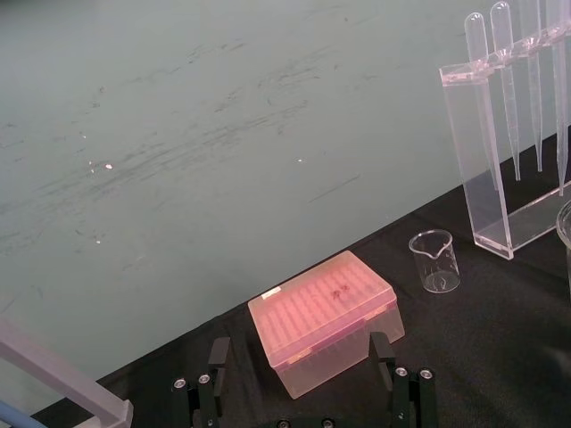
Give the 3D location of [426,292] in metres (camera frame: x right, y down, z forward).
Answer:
(0.135, 0.076, 0.344)

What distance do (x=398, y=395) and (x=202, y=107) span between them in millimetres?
552

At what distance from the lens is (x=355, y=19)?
0.62 metres

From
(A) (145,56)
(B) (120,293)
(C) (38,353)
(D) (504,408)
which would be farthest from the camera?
(B) (120,293)

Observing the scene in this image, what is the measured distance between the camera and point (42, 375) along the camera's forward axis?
12.29 inches

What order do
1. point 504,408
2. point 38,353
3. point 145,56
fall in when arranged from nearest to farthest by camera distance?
point 504,408 → point 38,353 → point 145,56

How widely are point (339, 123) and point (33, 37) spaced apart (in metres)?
0.50

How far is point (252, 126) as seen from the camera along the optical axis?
24.56 inches

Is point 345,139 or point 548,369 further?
point 345,139

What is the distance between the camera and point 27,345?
1.026 feet

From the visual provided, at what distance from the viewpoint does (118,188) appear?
23.12 inches

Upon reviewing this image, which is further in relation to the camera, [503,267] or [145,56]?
[145,56]

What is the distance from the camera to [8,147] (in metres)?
0.53

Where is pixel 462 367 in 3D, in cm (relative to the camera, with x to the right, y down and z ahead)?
(12.8, 11.3, 25.9)

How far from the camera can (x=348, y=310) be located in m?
0.29

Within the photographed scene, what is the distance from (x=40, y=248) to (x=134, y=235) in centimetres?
14.7

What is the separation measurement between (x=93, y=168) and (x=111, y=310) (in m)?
0.27

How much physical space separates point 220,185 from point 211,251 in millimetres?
129

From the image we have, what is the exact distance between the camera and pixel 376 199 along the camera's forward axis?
0.75 metres

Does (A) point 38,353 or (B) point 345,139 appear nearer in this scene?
(A) point 38,353

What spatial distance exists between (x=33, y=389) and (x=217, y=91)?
644 mm

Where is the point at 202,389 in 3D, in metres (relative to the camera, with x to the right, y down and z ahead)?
(-0.036, 0.072, 0.145)

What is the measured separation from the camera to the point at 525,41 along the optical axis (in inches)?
11.63
